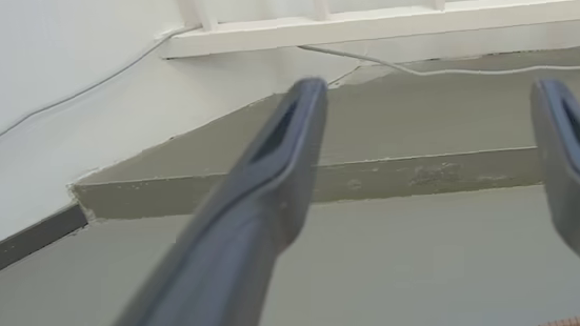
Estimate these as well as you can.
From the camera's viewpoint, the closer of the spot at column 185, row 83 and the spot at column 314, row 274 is the spot at column 314, row 274.
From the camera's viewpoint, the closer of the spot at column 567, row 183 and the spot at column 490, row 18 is the spot at column 567, row 183.
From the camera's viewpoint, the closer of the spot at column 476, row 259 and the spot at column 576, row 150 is the spot at column 576, row 150.
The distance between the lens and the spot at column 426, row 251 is 0.734 m.
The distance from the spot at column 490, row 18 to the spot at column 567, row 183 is 0.765 m.
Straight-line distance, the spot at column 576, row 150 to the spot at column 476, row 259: 0.672 m.
